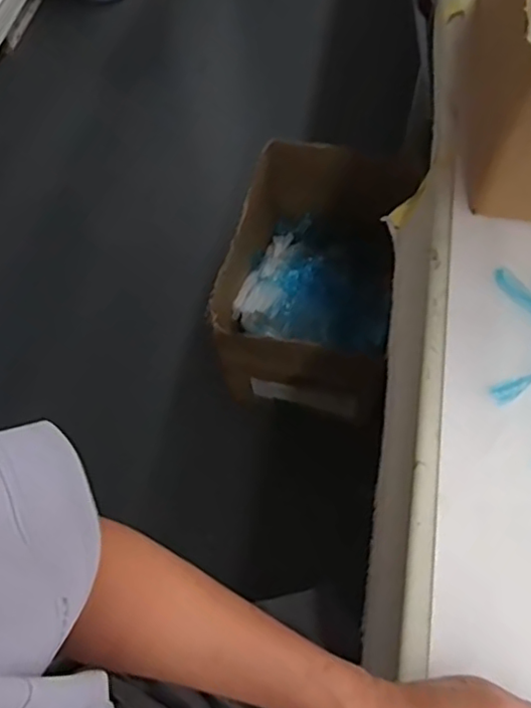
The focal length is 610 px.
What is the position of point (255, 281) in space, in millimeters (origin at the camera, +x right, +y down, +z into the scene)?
(-18, -148, 1219)

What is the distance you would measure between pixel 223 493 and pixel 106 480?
256 millimetres

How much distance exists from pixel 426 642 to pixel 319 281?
0.805 meters

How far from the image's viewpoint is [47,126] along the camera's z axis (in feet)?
6.438

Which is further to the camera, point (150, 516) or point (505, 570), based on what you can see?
point (150, 516)

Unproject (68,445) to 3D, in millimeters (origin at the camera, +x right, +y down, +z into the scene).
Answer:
(-114, 52, 364)

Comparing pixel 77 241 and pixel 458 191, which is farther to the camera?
pixel 77 241

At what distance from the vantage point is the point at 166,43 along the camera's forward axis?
2032 millimetres

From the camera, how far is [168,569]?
1.276 feet

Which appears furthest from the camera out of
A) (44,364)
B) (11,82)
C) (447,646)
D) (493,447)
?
(11,82)

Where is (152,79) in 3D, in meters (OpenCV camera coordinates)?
(-0.392, -0.956, 2.086)

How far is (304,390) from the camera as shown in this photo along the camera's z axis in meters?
1.220

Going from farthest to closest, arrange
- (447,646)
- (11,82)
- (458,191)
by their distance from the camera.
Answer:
(11,82), (458,191), (447,646)

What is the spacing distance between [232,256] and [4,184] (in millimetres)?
1208

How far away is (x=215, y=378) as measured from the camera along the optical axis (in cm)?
126.7

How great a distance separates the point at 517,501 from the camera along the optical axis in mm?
468

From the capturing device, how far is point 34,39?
6.185 ft

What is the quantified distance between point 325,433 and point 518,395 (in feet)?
2.378

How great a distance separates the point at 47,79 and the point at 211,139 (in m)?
0.553

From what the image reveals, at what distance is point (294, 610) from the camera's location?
663 millimetres

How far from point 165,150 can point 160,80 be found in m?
0.263

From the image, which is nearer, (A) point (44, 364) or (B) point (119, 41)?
(A) point (44, 364)

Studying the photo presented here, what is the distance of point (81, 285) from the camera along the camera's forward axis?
56.49 inches
